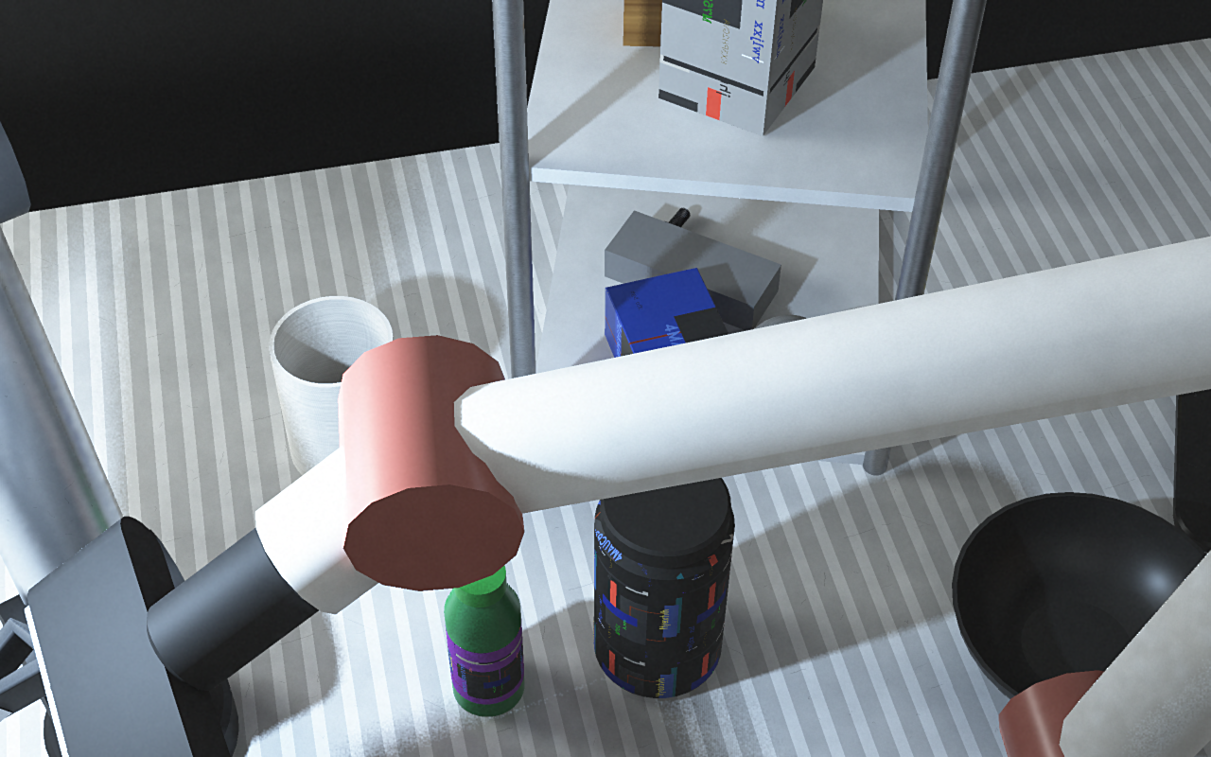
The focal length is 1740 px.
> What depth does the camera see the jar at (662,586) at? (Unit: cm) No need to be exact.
96 centimeters
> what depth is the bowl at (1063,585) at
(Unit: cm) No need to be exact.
111 centimeters
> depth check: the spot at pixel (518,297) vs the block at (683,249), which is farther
The block at (683,249)
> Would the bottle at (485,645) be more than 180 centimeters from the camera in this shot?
No
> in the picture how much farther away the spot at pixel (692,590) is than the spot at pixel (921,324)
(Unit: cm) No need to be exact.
33 centimeters
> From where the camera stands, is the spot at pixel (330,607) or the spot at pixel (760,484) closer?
The spot at pixel (330,607)
